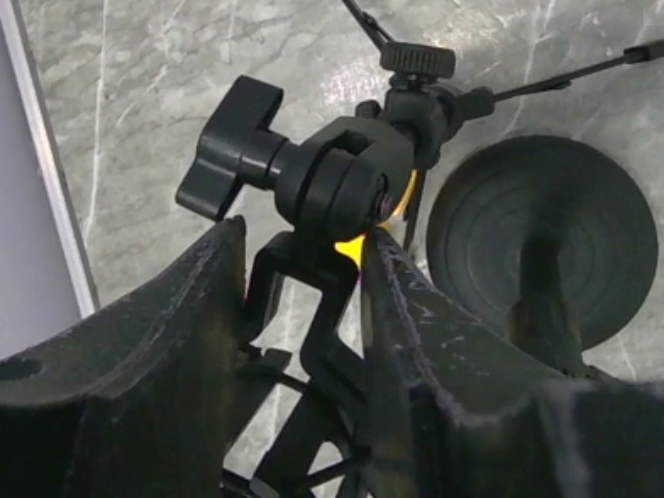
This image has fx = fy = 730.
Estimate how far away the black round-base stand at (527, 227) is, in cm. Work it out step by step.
Real span ≈ 10.7 cm
Edge pixels: (451, 176), (641, 303)
Span in pixels = √((641 - 451)² + (303 - 176)²) = 229 px
Distance = focal length × real span / span in pixels = 730 × 10.7 / 229 = 34.1 cm
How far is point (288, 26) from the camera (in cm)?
38.2
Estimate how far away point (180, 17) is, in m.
0.396
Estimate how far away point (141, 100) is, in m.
0.408
